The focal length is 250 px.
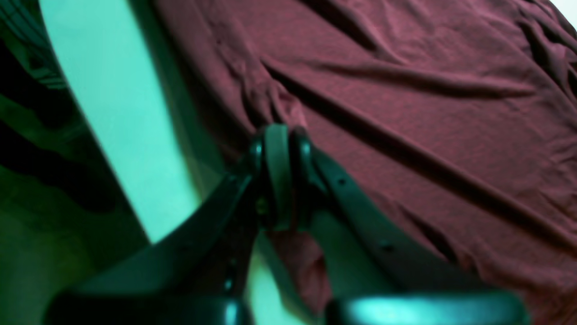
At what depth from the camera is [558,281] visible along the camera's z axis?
174 mm

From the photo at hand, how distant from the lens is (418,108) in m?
0.223

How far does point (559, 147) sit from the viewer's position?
21.6 centimetres

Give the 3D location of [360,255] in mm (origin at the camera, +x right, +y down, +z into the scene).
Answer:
(18, 23, 61)

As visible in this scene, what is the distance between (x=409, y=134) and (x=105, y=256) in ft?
3.588

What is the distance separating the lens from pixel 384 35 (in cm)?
24.5

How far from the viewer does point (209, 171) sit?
0.653 feet

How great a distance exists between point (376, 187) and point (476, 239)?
0.081 m

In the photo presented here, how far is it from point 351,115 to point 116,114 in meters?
0.200

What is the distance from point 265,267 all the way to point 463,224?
0.498 ft

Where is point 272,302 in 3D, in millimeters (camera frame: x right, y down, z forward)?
(-11, 96, 170)

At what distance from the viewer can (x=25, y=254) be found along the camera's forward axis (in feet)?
2.867

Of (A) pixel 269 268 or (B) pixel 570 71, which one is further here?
(B) pixel 570 71

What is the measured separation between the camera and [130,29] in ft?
0.766

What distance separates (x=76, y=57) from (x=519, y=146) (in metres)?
0.406

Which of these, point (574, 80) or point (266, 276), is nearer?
point (266, 276)

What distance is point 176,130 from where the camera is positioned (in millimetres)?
209

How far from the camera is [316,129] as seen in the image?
20.9 cm

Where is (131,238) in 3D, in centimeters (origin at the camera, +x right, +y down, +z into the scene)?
(-58.6, 28.1, 91.3)

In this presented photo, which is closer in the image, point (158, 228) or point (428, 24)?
point (158, 228)

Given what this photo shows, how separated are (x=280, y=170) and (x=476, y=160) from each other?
195 mm
